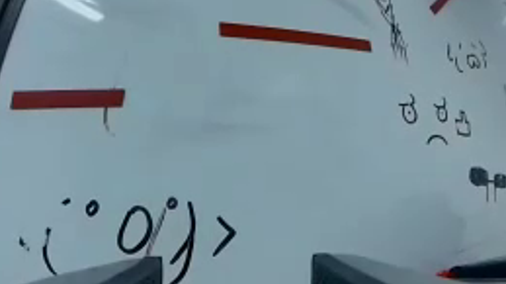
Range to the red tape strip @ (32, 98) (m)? 0.143 m
